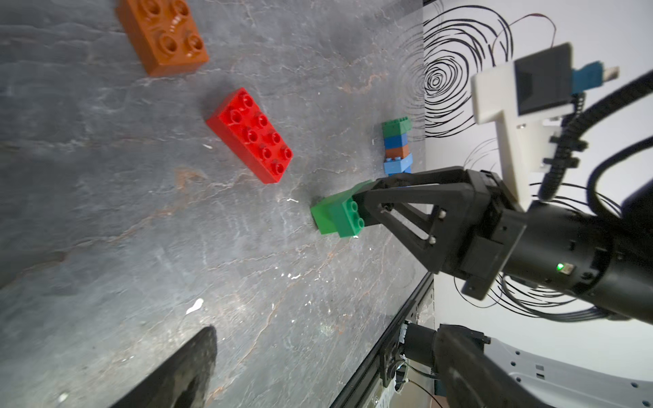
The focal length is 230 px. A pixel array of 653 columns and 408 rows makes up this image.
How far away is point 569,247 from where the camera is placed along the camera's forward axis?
5.84 inches

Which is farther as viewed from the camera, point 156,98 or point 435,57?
point 435,57

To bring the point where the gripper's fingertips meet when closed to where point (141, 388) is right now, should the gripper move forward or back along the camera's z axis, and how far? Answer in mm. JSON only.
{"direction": "back", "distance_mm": 33}

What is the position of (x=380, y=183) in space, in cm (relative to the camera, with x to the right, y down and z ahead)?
(5.5, -2.1, 22.3)

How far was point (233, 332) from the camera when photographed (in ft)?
0.591

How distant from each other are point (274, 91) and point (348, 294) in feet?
0.833

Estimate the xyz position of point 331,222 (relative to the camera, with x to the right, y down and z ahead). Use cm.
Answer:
(0.8, 1.6, 24.0)

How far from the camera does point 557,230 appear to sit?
0.151 m

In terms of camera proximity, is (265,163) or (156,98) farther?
(265,163)

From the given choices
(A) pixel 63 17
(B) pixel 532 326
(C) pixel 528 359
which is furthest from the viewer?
(B) pixel 532 326

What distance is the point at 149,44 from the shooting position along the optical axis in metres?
0.122

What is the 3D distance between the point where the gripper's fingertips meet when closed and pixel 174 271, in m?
0.110

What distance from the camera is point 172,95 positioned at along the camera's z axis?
14.6 centimetres

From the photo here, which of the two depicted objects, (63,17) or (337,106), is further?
(337,106)

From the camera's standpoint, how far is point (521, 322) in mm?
619

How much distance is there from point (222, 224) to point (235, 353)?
9.8 cm

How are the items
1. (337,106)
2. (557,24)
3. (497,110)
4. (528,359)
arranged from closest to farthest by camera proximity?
(497,110) → (337,106) → (528,359) → (557,24)

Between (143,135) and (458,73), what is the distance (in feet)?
2.458

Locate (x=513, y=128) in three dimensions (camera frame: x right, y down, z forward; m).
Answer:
(0.120, -0.047, 0.144)

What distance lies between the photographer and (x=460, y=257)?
0.552 feet

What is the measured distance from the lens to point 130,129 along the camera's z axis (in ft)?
0.424

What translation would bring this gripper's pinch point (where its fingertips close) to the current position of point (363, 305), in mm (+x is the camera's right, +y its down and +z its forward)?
(61, 94, 259)

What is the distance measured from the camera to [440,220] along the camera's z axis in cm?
16.7

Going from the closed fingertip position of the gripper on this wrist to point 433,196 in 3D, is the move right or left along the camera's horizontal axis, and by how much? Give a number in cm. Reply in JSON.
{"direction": "right", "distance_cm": 7.8}

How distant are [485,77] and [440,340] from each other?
0.488 ft

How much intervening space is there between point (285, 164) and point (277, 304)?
0.122m

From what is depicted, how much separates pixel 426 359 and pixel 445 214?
14.95 inches
